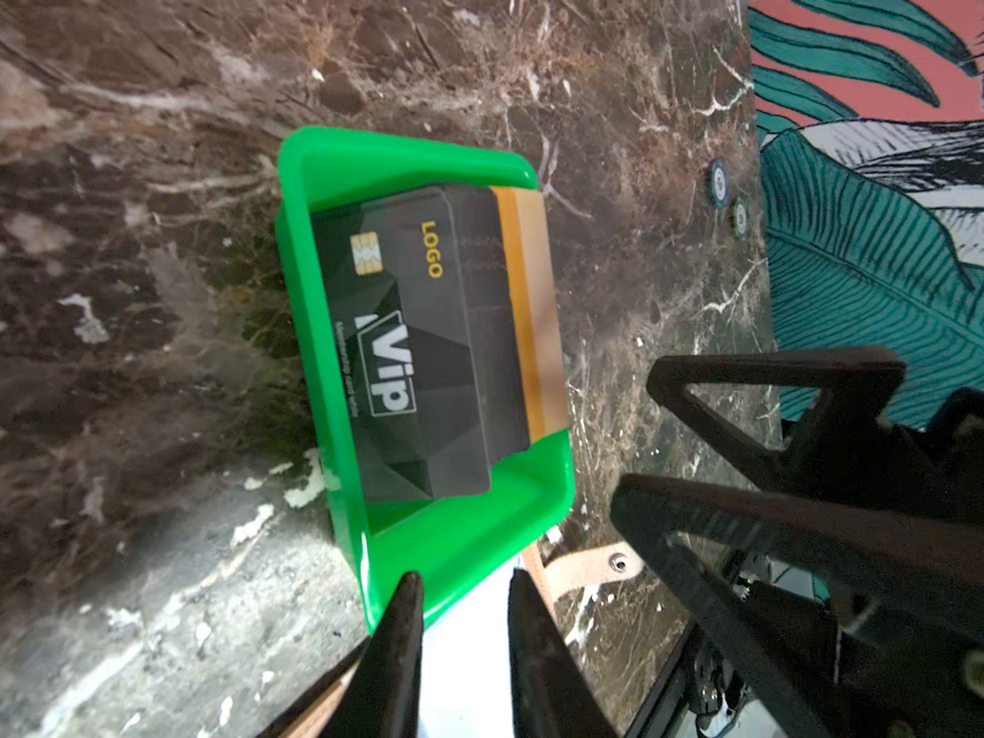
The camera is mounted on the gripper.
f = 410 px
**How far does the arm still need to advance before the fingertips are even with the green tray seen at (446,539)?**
Approximately 4.5 cm.

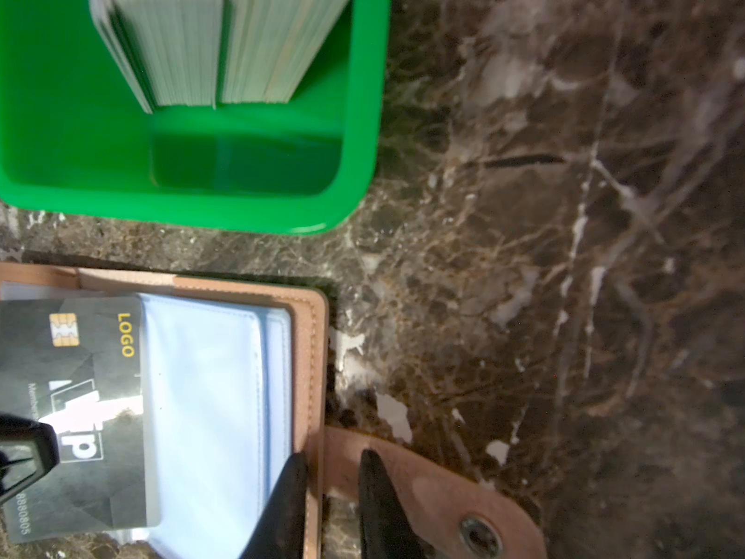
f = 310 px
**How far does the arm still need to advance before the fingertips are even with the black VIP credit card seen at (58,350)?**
Approximately 3.1 cm.

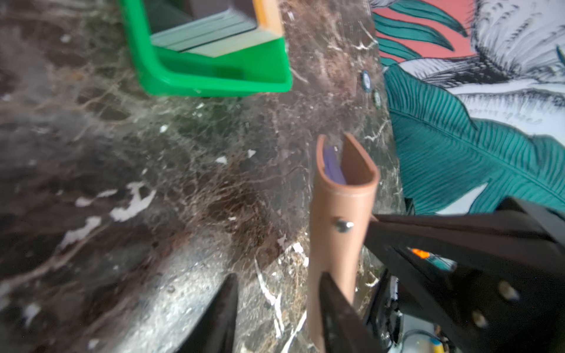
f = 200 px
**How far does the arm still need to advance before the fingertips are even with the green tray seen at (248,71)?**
Approximately 11.5 cm.

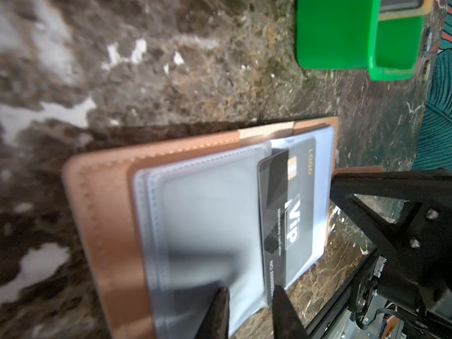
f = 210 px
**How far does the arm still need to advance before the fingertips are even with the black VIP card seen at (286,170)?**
Approximately 4.0 cm.

